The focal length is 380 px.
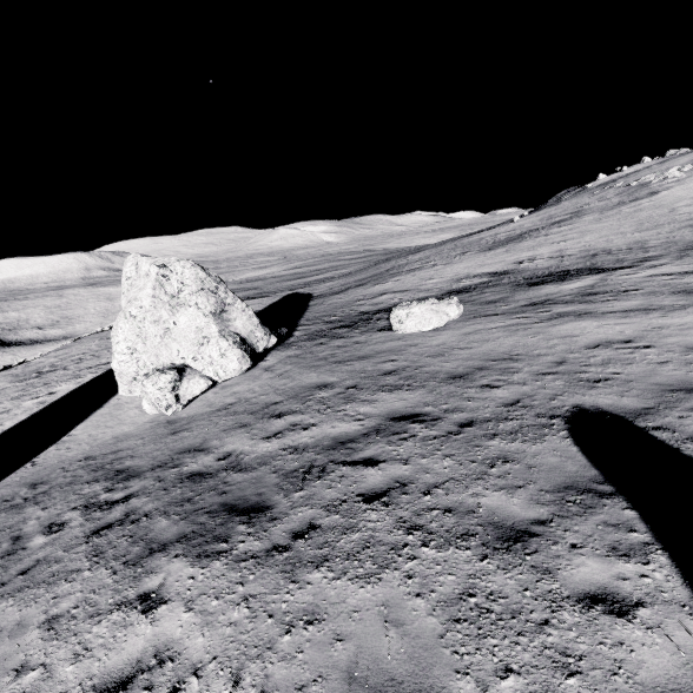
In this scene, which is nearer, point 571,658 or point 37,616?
point 571,658

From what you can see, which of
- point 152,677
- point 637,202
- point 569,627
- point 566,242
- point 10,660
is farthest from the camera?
point 637,202

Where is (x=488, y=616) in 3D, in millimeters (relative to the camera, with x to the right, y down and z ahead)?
(1580, 3029, 4288)

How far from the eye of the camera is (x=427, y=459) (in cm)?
726

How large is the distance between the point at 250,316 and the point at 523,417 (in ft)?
40.9

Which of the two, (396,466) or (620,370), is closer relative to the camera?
(396,466)

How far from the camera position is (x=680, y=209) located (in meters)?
29.0

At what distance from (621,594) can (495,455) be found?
9.30 feet

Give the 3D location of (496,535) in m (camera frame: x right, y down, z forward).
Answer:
(2.07, 2.62, 5.30)

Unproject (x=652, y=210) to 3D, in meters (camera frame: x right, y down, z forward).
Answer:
(24.72, -11.00, 31.15)

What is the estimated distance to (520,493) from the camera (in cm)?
599

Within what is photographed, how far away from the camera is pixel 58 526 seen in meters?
8.56

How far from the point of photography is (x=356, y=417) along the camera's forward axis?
9627mm

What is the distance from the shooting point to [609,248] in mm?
23658

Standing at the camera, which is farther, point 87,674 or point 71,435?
point 71,435

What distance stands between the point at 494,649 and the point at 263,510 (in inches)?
160

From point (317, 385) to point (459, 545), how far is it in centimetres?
768

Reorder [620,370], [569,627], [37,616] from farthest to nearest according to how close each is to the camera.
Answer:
[620,370], [37,616], [569,627]

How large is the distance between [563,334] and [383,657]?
435 inches

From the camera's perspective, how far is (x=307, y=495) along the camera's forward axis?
6854mm

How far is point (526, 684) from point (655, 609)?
1659 mm

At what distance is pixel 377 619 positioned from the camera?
4.47m

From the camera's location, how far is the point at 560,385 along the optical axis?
29.8ft
